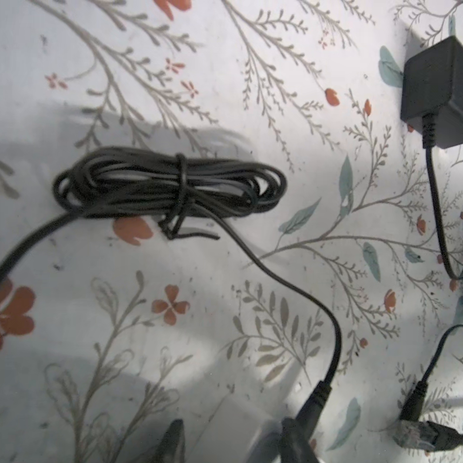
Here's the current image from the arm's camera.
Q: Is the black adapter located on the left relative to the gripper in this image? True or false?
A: false
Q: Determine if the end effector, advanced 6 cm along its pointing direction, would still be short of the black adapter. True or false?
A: true
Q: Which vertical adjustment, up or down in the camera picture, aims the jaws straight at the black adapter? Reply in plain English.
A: Head up to aim at the black adapter.
